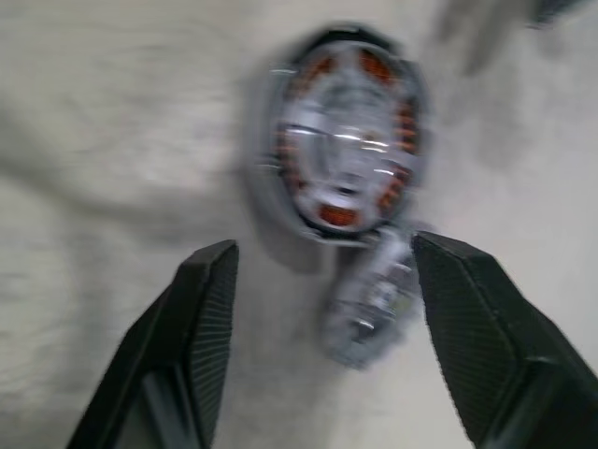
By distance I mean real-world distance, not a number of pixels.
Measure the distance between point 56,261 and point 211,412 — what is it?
0.06 m

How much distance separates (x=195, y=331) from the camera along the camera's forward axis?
2.59 inches

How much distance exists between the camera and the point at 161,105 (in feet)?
0.36

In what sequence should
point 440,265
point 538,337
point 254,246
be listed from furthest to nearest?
point 254,246 → point 440,265 → point 538,337

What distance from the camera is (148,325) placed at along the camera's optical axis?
67 mm

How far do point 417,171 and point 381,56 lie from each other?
48mm

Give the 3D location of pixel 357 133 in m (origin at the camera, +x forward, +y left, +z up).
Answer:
(0.132, -0.023, 0.033)

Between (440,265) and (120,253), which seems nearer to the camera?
(440,265)

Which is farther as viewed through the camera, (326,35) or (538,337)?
(326,35)

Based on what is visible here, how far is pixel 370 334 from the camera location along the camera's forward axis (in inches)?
5.97

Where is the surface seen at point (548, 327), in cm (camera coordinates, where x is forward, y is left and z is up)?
(6.3, -4.4, -1.8)

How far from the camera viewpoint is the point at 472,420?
0.07 meters

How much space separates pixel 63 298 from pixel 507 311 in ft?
0.35

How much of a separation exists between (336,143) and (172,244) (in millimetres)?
64

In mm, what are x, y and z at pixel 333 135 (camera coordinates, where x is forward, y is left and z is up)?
(127, -14, 31)

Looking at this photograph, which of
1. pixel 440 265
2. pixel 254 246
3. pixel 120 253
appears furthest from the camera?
pixel 254 246

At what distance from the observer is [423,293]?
9.8 cm

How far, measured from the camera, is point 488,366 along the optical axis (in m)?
0.07

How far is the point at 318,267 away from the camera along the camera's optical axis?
153mm

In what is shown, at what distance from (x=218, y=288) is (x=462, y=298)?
5.1 cm

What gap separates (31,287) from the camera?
0.10 metres

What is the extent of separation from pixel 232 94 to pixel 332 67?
3.4 centimetres

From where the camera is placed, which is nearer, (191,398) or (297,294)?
(191,398)
